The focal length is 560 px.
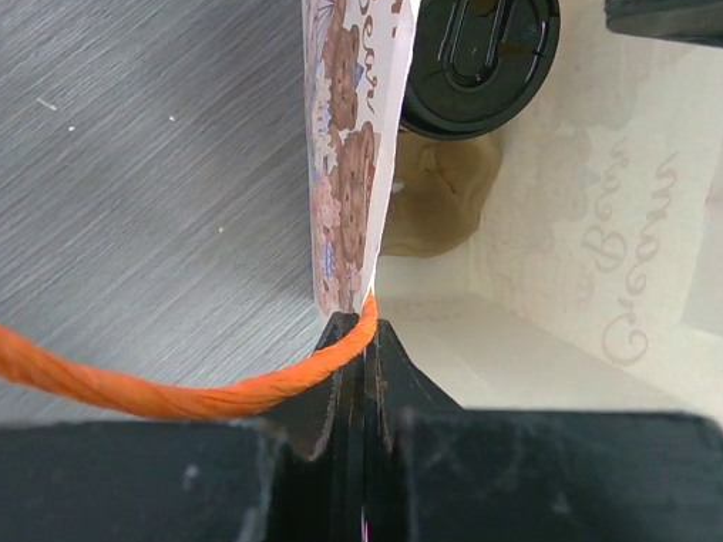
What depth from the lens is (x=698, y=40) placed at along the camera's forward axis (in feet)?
0.403

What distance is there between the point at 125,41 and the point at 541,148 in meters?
0.242

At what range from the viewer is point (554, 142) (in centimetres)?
27.4

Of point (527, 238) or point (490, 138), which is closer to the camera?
point (527, 238)

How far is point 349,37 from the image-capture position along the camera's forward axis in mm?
154

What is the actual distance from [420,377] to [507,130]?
0.249 m

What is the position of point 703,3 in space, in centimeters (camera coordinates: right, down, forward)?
(6.7, -5.2, 10.6)

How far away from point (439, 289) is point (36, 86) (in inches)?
10.75

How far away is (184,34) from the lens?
329 millimetres

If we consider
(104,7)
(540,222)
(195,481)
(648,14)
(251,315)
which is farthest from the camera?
(251,315)

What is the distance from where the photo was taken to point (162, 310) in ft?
1.170

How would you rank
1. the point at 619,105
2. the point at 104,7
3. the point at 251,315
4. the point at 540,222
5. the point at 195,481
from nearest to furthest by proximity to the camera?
the point at 195,481
the point at 619,105
the point at 540,222
the point at 104,7
the point at 251,315

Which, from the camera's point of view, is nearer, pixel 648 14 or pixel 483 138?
pixel 648 14

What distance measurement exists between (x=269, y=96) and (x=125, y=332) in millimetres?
173

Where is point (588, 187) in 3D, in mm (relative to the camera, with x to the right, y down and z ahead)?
(104, -38, 251)

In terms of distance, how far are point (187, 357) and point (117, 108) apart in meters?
0.159

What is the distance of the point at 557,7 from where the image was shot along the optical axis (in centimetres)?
23.5

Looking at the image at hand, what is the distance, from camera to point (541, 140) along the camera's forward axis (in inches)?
11.18

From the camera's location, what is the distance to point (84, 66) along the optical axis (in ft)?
1.044

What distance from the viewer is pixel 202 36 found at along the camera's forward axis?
33.2cm

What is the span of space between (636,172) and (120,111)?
28.0 centimetres

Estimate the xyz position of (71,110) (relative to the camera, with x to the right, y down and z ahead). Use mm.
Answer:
(-167, -93, 321)

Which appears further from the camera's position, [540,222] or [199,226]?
[199,226]
